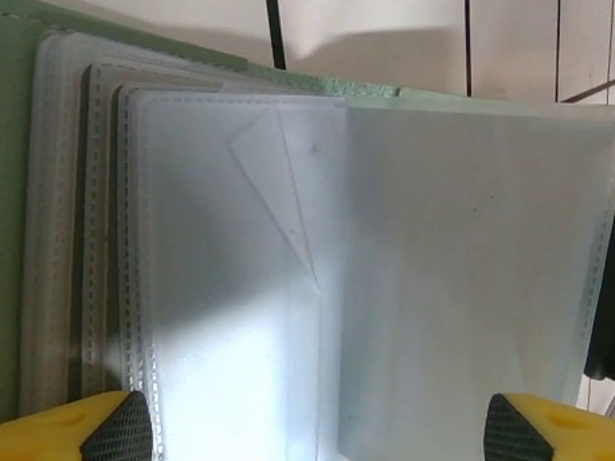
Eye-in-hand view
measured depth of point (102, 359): 10 centimeters
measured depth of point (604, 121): 10 centimeters
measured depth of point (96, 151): 9 centimeters
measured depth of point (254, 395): 13 centimeters
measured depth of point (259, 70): 12 centimeters
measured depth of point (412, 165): 13 centimeters
